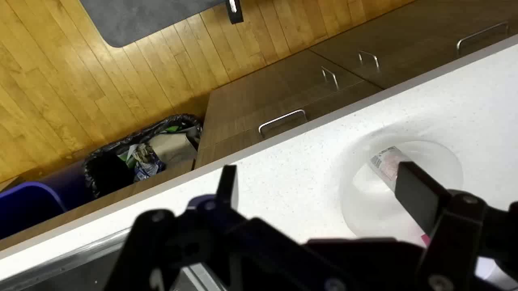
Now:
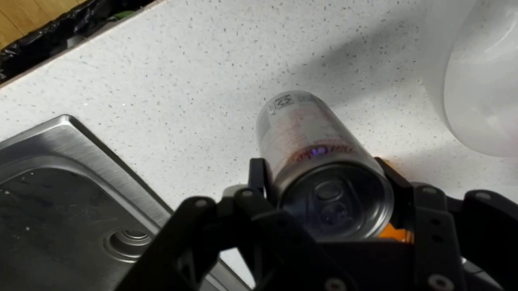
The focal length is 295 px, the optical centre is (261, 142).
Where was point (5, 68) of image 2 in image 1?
[89, 164]
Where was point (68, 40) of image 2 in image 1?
[133, 146]
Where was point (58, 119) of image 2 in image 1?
hidden
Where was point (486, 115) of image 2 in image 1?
[380, 220]
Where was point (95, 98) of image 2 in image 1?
[181, 207]
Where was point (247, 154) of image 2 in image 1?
hidden
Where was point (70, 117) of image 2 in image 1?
hidden
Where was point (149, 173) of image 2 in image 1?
hidden
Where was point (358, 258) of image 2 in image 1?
on the gripper
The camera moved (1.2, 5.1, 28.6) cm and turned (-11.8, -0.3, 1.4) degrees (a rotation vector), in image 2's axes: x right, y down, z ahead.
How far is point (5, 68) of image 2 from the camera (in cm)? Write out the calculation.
In image 1: (89, 164)
Lens distortion: small
Corrected for the turn = (89, 164) rotated by (11.8, 0.3, -1.4) degrees = (90, 107)
Parallax in x = 90 - 5 = 85 px
Pixels from centre = 90 - 261 = -171 px
Depth = (focal length * move right - pixels from centre * move ahead) / parallax = (295 * 1.2 - (-171) * 28.6) / 85 = (354 - (-4890.6)) / 85 = 5244.6 / 85 = 61.7 cm
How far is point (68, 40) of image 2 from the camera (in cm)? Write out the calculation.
In image 1: (133, 146)
Lens distortion: small
Corrected for the turn = (133, 146) rotated by (11.8, 0.3, -1.4) degrees = (132, 88)
Parallax in x = 132 - 68 = 64 px
Pixels from centre = 132 - 261 = -129 px
Depth = (focal length * move right - pixels from centre * move ahead) / parallax = (295 * 1.2 - (-129) * 28.6) / 64 = (354 - (-3689.4)) / 64 = 4043.4 / 64 = 63.2 cm
